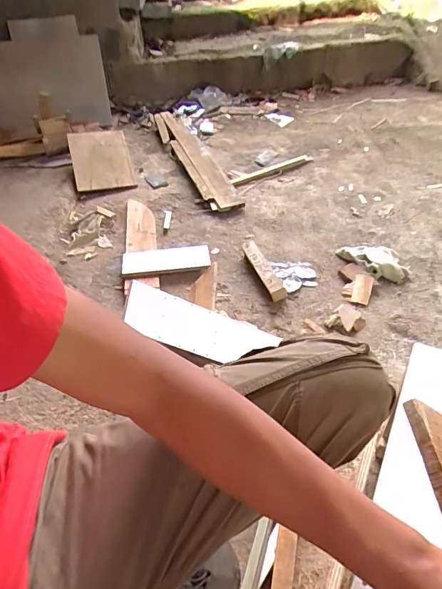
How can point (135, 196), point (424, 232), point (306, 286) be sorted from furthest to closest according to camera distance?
point (135, 196) > point (424, 232) > point (306, 286)

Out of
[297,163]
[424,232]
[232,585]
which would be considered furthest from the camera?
[297,163]

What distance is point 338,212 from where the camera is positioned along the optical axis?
4.766 feet

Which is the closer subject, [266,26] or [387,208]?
[387,208]

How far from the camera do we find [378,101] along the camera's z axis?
228.5cm

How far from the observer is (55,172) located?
173.1 cm

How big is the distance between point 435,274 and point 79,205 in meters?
1.278

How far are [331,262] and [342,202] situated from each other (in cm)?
38.8

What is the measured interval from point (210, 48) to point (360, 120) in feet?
3.334

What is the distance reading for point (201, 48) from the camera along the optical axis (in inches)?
93.87

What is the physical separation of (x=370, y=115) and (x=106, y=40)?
1464 millimetres

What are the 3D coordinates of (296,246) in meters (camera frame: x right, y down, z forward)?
(0.244, -0.155, 1.306)

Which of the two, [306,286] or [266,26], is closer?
[306,286]

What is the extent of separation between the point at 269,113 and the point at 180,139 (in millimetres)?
541

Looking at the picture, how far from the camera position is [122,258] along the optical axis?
4.184ft

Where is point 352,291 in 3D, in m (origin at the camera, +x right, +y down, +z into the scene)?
(0.369, -0.009, 1.140)

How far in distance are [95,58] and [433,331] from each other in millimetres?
2063

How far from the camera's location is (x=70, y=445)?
0.436 metres

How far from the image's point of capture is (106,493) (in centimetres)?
39.2

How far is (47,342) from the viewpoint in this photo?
269mm

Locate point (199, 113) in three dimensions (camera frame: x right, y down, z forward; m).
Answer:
(-0.121, -1.004, 2.255)

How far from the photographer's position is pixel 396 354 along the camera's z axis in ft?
3.279

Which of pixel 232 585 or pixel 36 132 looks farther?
pixel 36 132
